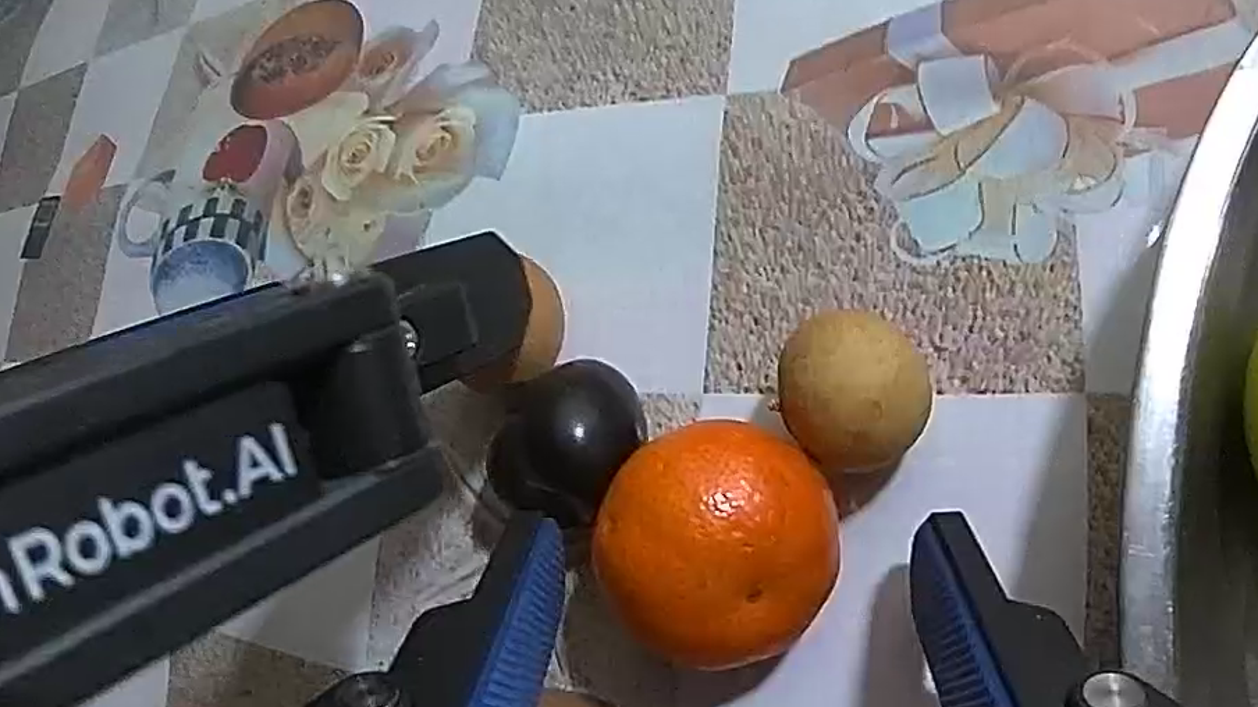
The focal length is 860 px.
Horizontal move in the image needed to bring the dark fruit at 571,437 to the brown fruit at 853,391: right.
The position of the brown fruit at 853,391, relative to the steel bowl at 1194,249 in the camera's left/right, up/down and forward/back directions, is 0.05 m to the left, 0.02 m down and 0.02 m forward.
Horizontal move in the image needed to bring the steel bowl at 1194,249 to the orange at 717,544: left.
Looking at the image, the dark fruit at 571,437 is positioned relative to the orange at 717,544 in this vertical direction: up.
